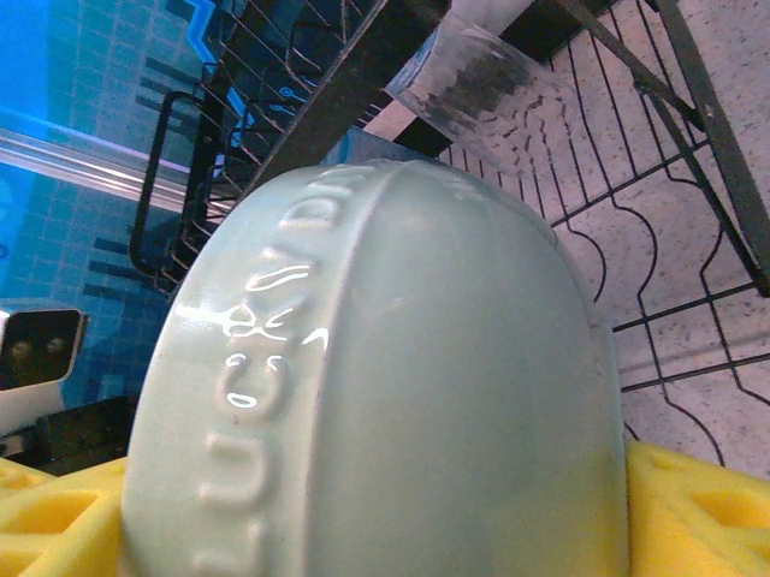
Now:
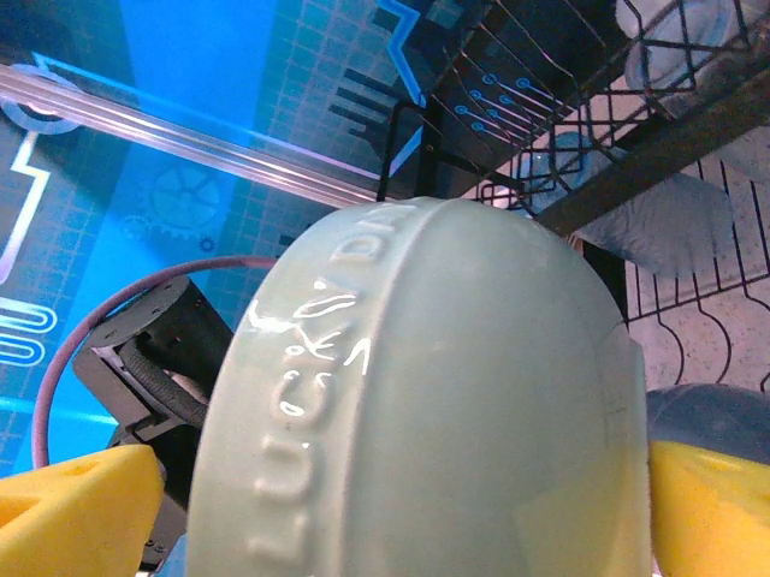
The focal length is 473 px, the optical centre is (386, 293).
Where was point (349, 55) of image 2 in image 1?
[146, 43]
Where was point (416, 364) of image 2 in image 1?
moved
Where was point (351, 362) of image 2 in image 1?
moved
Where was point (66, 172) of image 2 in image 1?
out of view
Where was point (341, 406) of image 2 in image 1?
moved
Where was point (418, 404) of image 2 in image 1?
moved
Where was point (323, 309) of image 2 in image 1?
moved
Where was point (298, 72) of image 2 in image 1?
[92, 58]
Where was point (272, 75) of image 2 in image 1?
[60, 58]
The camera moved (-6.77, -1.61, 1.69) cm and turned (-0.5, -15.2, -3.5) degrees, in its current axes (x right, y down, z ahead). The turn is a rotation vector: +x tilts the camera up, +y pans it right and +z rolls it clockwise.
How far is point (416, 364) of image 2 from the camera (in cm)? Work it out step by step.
In image 1: it moved, so can't triangulate
Depth by eye ≈ 6.4 cm
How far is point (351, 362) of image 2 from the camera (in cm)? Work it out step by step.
In image 1: it moved, so can't triangulate
Depth by eye ≈ 6.4 cm
